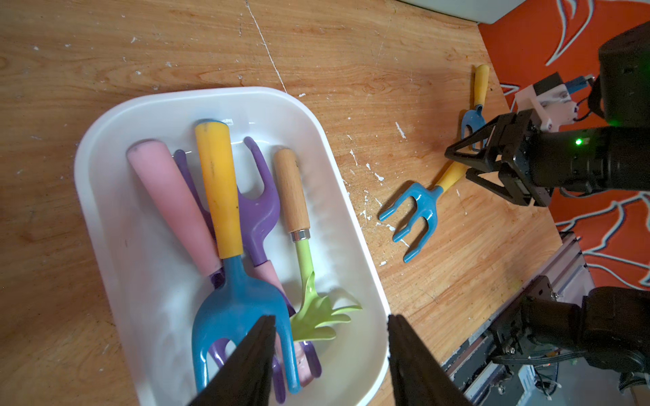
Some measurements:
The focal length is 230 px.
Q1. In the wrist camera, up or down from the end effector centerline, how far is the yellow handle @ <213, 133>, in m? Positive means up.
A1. 0.049

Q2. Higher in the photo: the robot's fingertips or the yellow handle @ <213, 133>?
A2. the yellow handle @ <213, 133>

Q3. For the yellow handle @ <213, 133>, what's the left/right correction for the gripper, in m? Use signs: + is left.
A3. 0.090

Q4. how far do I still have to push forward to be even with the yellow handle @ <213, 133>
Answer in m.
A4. 0.117

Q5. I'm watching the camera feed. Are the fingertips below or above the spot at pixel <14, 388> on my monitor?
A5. above

